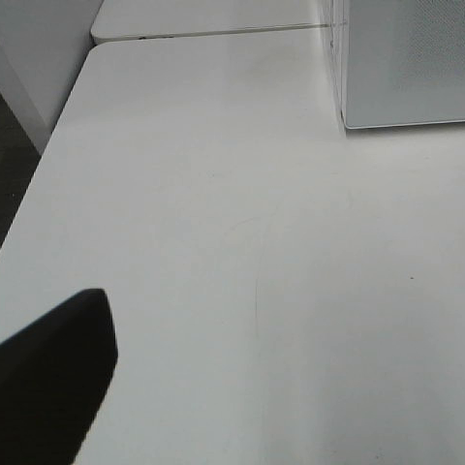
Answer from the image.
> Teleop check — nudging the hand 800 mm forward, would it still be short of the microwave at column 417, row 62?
No.
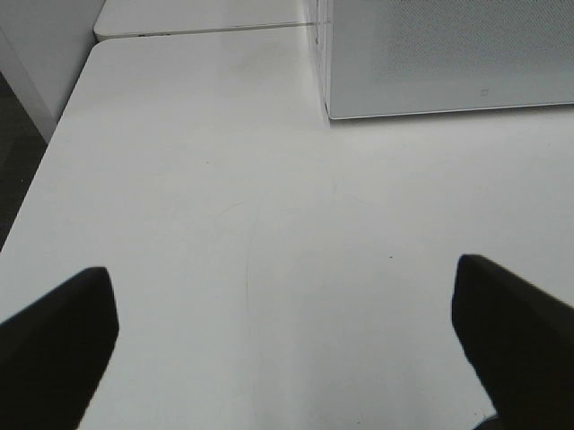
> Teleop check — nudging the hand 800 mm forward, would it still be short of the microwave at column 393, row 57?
No.
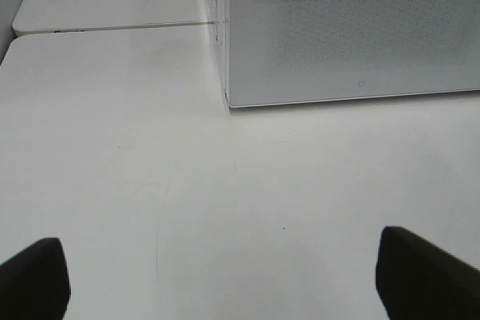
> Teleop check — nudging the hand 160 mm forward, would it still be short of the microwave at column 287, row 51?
Yes.
